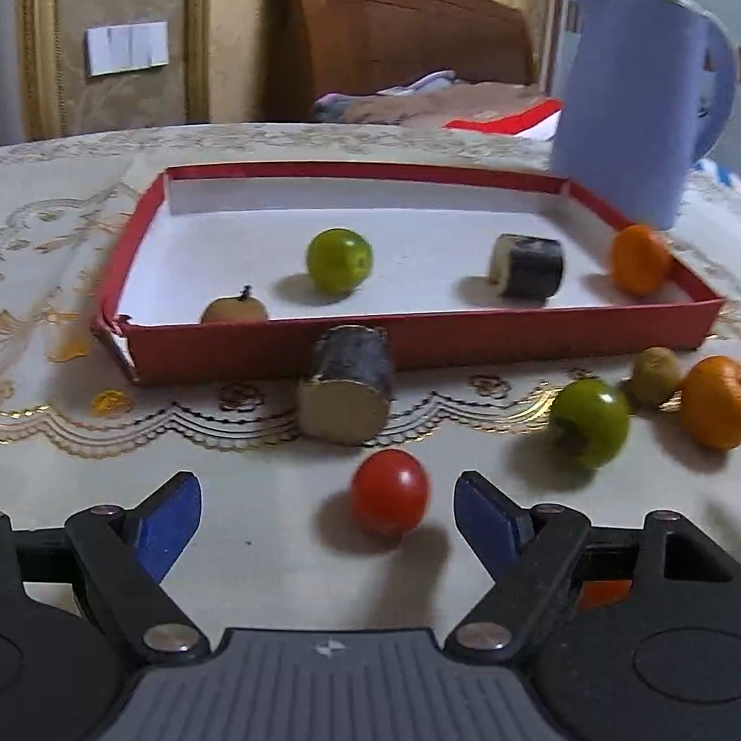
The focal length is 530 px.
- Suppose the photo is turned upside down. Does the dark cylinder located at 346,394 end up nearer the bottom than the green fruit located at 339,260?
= no
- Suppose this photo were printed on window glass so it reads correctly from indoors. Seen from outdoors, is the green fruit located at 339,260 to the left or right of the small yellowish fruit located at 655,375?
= right
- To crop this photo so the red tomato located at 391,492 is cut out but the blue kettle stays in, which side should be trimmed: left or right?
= left
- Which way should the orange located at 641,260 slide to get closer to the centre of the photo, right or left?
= left
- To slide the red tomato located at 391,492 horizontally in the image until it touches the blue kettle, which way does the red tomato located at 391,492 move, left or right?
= right
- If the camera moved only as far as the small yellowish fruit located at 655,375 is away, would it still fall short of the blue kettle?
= yes
